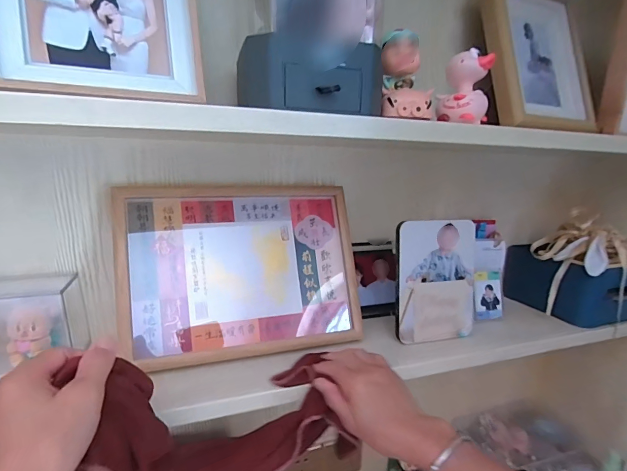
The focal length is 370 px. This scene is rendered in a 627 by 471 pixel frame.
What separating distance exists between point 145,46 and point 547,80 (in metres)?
0.553

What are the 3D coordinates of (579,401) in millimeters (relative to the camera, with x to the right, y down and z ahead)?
(597, 374, 797)

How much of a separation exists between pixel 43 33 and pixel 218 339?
0.364 metres

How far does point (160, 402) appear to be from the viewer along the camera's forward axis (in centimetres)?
38.8

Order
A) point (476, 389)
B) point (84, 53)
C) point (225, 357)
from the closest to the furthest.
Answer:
point (84, 53), point (225, 357), point (476, 389)

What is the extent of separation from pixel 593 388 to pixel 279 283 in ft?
2.435

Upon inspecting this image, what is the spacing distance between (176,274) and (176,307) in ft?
0.140

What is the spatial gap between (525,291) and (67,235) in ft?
2.456

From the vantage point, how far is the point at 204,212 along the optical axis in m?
0.501

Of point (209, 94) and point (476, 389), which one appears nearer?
point (209, 94)

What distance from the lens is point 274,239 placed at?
52.5 centimetres

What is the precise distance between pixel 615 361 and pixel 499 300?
1.075 ft

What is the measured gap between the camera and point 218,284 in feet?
1.594

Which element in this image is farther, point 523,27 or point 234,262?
point 523,27

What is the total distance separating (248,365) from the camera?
1.504ft

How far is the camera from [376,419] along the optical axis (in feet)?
1.157

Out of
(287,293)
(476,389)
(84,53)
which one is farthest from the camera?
(476,389)

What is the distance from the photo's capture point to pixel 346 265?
0.535 m

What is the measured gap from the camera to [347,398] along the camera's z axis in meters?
0.374

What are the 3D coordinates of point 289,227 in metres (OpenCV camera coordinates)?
(-0.035, -0.009, 0.537)

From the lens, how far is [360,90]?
0.392m

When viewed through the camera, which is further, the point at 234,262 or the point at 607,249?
the point at 607,249

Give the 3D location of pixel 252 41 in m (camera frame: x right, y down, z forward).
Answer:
(-0.060, -0.187, 0.373)
